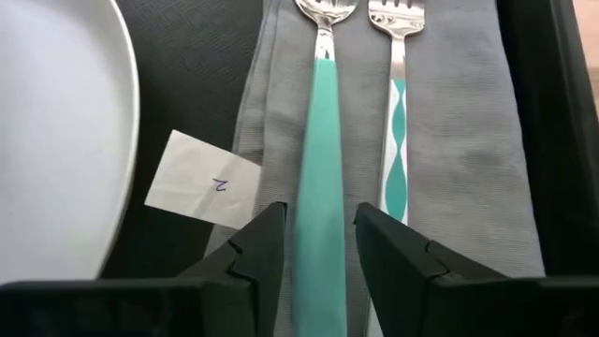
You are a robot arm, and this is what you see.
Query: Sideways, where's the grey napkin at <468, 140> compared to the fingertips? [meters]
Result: 0.065 m to the right
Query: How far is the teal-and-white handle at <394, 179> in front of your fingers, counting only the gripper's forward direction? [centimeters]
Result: About 1.9 cm
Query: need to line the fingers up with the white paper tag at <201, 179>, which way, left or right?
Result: Left
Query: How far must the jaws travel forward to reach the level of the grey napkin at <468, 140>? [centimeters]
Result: About 3.4 cm
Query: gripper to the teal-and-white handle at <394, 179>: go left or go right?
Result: Right
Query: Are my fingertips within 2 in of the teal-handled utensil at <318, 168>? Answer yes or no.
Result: Yes
